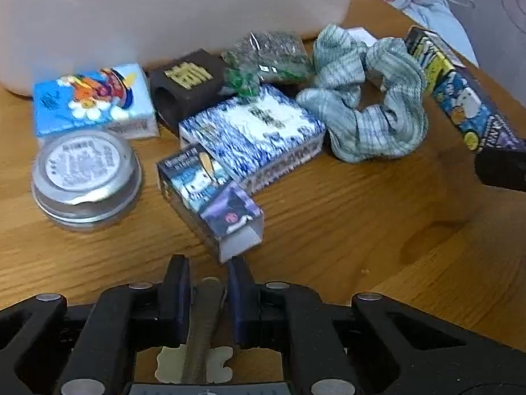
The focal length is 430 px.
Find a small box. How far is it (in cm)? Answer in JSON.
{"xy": [195, 183], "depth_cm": 18.3}
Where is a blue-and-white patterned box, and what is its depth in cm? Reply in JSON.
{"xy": [261, 139], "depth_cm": 20.4}
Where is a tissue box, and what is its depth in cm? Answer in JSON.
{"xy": [483, 127], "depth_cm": 19.8}
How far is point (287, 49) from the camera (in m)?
0.247
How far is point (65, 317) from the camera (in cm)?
8.9
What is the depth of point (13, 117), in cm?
24.3
